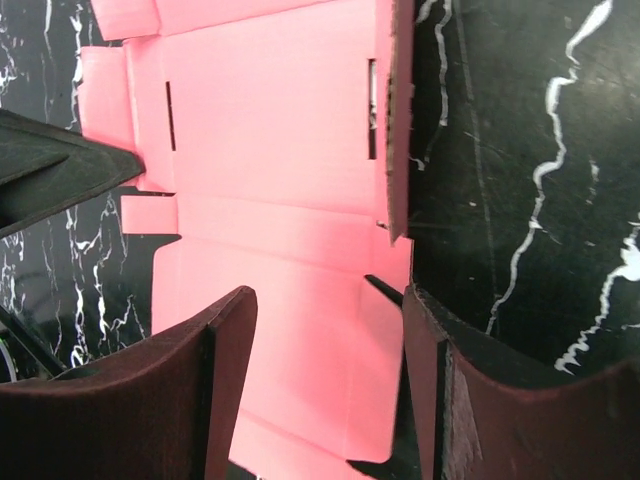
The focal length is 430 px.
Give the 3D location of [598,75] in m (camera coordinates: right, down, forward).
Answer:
(0.076, -0.045, 0.113)

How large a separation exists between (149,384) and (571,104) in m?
0.126

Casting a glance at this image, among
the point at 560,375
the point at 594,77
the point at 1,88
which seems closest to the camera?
the point at 560,375

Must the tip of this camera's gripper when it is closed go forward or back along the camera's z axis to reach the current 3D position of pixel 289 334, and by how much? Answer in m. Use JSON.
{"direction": "forward", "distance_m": 0.047}

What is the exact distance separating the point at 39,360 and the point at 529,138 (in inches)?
17.73

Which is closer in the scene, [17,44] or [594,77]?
[594,77]

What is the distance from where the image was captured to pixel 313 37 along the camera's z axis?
0.546ft

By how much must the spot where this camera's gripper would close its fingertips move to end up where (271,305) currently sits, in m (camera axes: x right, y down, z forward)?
(-0.024, 0.011, 0.053)

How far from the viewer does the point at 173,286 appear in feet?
0.824

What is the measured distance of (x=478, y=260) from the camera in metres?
0.143

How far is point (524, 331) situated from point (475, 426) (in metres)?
0.087

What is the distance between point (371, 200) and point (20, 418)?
0.436 ft

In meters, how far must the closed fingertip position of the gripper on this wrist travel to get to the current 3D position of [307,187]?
0.053

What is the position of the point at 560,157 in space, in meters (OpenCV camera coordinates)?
(0.071, -0.024, 0.122)

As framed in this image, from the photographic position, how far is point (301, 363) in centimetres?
19.3

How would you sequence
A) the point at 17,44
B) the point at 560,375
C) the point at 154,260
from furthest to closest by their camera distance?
the point at 17,44 → the point at 154,260 → the point at 560,375

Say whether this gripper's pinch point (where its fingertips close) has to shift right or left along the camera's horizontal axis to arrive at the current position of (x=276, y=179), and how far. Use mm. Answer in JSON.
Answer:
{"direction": "left", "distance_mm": 21}

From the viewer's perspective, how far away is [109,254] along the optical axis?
0.987 feet

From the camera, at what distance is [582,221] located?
0.121 metres

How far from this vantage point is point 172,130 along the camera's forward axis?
0.232 meters

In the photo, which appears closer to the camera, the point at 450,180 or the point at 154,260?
the point at 450,180

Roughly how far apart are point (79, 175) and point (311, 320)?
147 millimetres

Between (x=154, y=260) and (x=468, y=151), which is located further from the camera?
(x=154, y=260)

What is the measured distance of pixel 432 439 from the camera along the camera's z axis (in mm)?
94

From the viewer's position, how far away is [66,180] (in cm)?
23.3

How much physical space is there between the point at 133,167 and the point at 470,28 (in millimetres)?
185

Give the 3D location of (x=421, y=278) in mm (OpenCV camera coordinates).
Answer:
(38, 14, 158)
